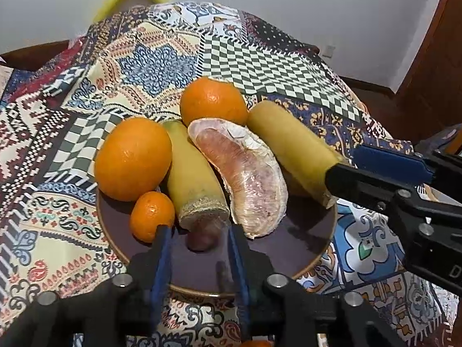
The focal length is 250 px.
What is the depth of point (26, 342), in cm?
4.5
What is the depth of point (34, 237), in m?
0.149
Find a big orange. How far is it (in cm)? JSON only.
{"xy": [133, 160], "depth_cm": 16.1}
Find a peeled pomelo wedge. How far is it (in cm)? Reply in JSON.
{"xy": [247, 165], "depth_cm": 18.9}
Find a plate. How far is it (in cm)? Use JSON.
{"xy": [298, 244], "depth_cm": 16.9}
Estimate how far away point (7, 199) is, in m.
0.164
